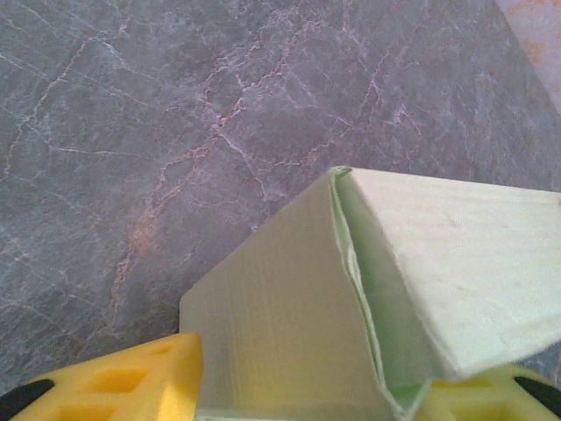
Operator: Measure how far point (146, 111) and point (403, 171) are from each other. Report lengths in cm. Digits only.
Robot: 17.4
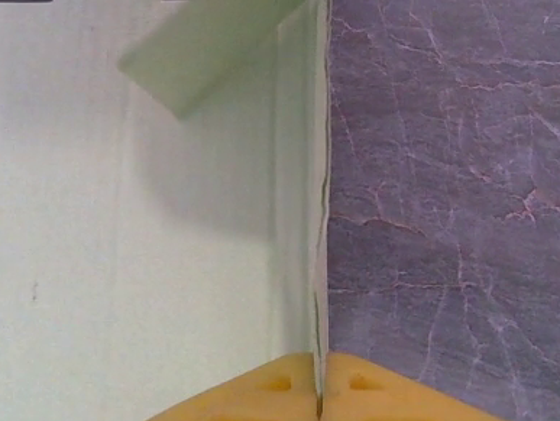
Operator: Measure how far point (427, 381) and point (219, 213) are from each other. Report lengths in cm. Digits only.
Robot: 6.7
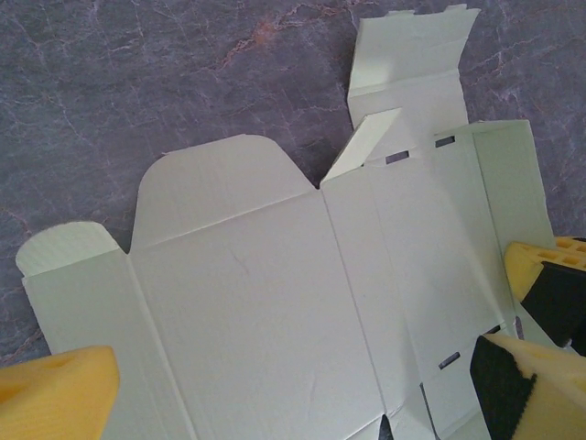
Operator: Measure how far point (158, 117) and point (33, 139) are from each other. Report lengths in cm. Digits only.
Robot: 5.2
